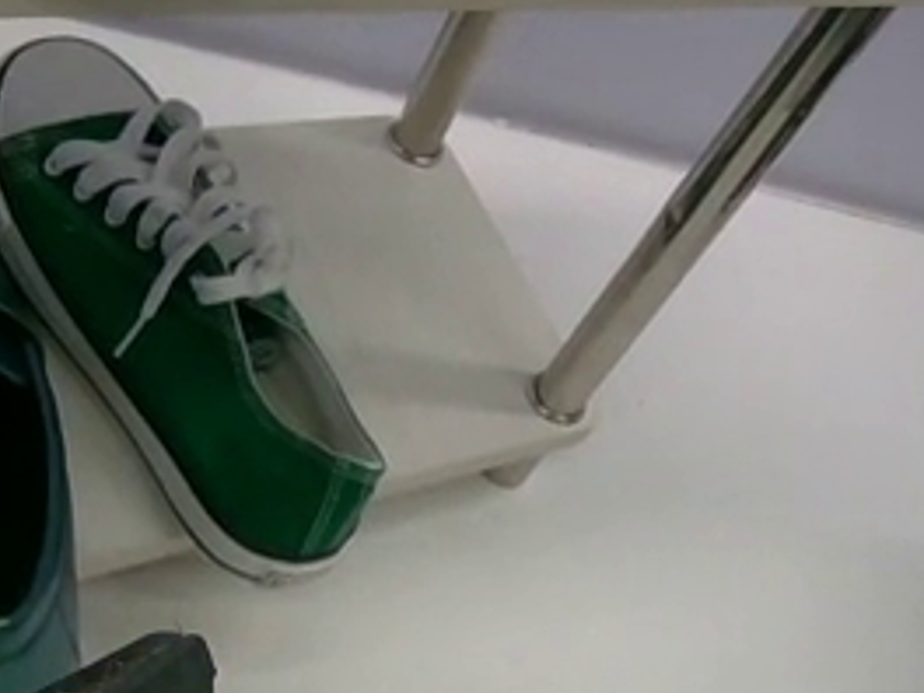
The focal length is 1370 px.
Were the photo reflected across its horizontal midline, where would the green sneaker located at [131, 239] end up, right or left?
left
After a pan to centre the green sneaker that stops halfway, on which side of centre does the green sneaker remain, left or right?
left
